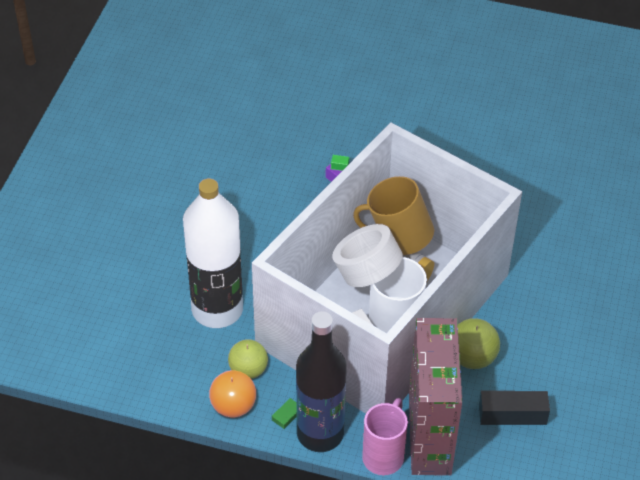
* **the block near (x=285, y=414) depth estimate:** 240 cm
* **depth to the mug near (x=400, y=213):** 247 cm
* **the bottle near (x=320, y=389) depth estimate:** 224 cm
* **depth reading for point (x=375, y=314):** 249 cm
